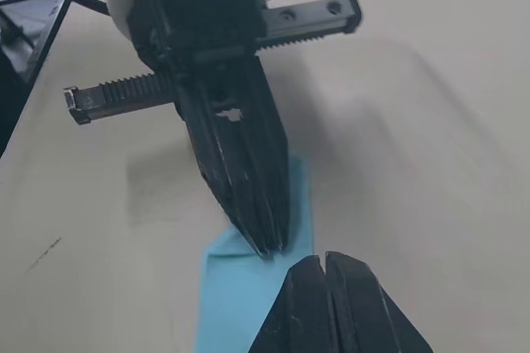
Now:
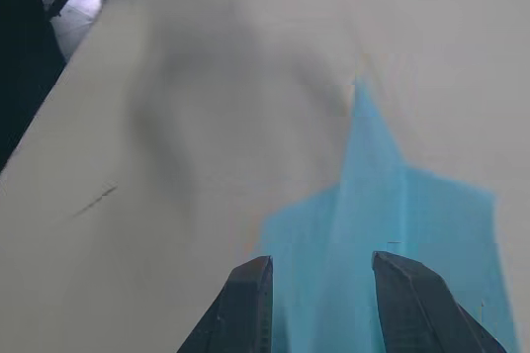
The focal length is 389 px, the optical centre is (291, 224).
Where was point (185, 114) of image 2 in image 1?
[118, 148]
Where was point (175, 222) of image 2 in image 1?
[114, 254]
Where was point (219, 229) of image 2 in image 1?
[153, 252]
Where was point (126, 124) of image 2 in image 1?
[65, 170]
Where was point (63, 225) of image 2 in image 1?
[16, 278]
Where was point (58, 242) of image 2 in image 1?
[13, 294]
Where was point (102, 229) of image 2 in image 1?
[50, 274]
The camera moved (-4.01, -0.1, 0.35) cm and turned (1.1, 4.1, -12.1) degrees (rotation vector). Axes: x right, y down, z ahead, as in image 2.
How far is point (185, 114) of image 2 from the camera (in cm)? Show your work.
In image 1: (118, 148)
Lens distortion: small
Without the rotation = (118, 148) rotated by (-1.1, -4.1, 12.1) degrees = (104, 115)
Disparity in x = 104 − 185 = -81 px
Pixels from centre = 104 − 291 = -187 px
Depth = (focal length × move right − pixels from centre × move ahead) ÷ disparity = (389 × (-4.01) − (-187) × 0.35) ÷ (-81) = (-1559.89 − (-65.45)) ÷ (-81) = -1494.44 ÷ (-81) = 18.4 cm
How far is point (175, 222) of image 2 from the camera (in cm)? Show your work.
In image 1: (114, 254)
Lens distortion: small
Without the rotation = (114, 254) rotated by (-1.1, -4.1, 12.1) degrees = (76, 220)
Disparity in x = 76 − 175 = -99 px
Pixels from centre = 76 − 291 = -215 px
Depth = (focal length × move right − pixels from centre × move ahead) ÷ disparity = (389 × (-4.01) − (-215) × 0.35) ÷ (-99) = (-1559.89 − (-75.25)) ÷ (-99) = -1484.64 ÷ (-99) = 15.0 cm
